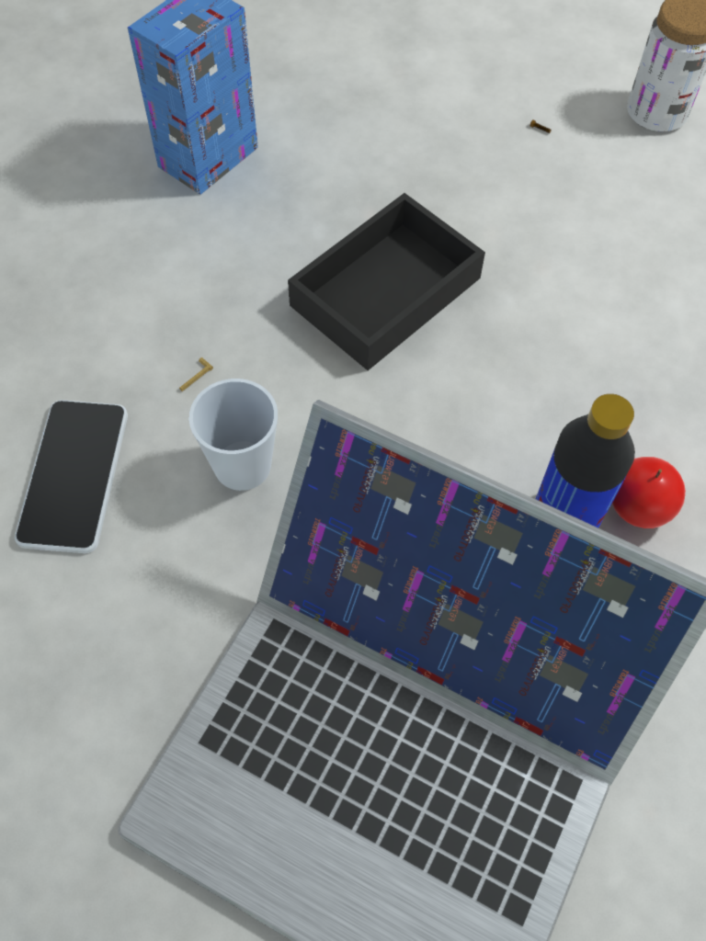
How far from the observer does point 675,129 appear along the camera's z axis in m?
1.05

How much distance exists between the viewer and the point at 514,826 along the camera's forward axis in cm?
70.5

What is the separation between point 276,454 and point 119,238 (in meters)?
0.30

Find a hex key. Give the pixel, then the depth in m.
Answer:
[198,375], 0.899 m

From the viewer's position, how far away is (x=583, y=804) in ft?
2.34

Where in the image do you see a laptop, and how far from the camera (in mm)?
[416,703], 748 mm

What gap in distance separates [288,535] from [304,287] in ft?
0.89

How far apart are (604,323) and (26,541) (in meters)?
0.56

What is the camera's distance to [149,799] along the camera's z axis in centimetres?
71.3

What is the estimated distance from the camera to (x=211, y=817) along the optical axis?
707mm

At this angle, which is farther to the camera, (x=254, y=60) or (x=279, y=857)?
(x=254, y=60)

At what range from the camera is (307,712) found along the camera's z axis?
2.438 feet

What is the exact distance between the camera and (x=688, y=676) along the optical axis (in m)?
0.77

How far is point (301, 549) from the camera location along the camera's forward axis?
29.47 inches

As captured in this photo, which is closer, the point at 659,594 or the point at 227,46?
the point at 659,594

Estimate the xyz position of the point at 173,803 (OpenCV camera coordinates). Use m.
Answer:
(-0.130, 0.241, 0.712)

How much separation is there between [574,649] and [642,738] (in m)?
0.12

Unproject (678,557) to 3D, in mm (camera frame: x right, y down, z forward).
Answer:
(272, 73, 822)

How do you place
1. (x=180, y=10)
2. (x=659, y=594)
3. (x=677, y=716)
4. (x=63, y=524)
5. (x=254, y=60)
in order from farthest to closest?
(x=254, y=60)
(x=180, y=10)
(x=63, y=524)
(x=677, y=716)
(x=659, y=594)
